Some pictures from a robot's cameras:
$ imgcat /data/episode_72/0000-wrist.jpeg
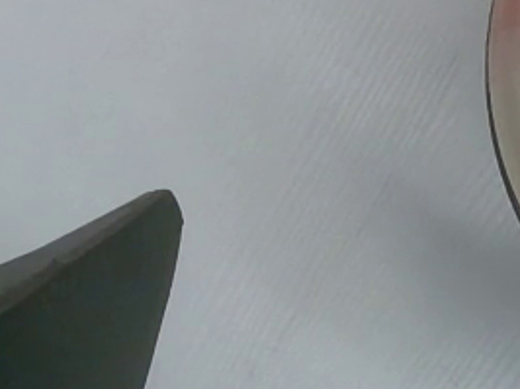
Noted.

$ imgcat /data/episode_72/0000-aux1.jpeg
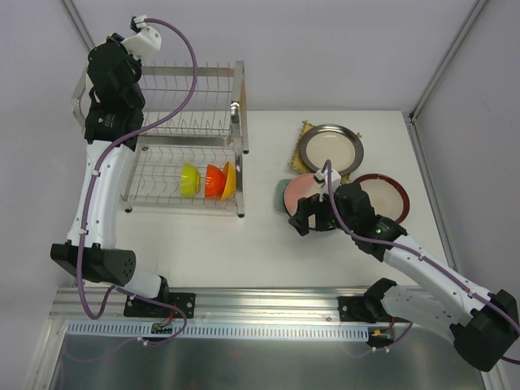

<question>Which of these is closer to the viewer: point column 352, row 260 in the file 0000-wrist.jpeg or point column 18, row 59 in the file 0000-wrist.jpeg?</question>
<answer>point column 352, row 260 in the file 0000-wrist.jpeg</answer>
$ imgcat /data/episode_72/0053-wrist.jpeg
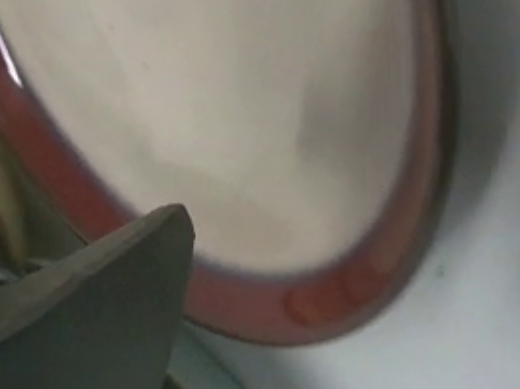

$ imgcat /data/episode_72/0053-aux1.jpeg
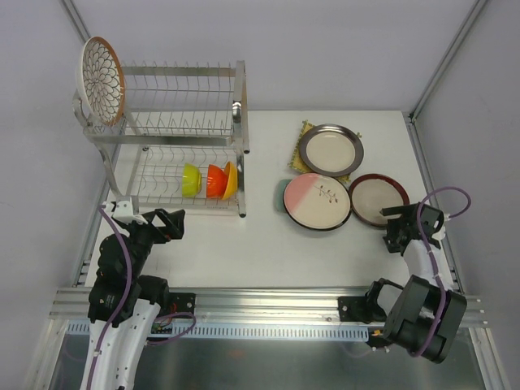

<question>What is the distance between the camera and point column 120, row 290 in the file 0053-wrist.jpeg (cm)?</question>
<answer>11.7cm</answer>
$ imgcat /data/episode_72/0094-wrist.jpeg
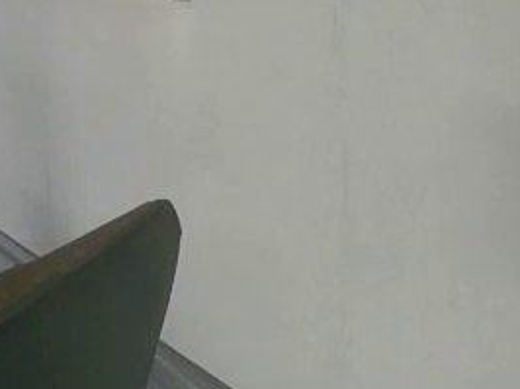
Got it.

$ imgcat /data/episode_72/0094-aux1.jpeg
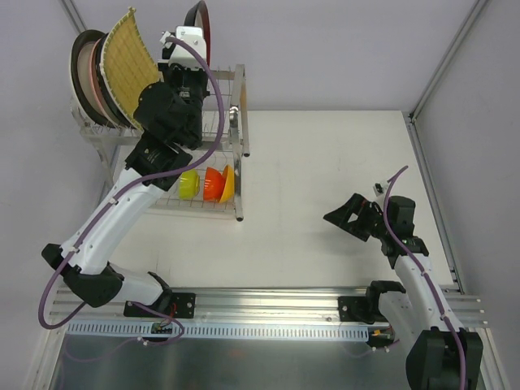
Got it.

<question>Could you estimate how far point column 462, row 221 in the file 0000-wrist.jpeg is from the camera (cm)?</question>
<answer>28.7cm</answer>
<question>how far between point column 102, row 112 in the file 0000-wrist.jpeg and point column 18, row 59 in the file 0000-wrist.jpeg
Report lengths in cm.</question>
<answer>5.8cm</answer>
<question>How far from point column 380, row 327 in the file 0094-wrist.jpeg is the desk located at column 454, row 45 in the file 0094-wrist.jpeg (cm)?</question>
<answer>12.4cm</answer>
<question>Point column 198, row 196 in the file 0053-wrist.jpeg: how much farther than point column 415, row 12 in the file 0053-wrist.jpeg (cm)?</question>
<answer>9.0cm</answer>
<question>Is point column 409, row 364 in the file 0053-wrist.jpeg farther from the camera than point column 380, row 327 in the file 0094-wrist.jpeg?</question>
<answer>no</answer>
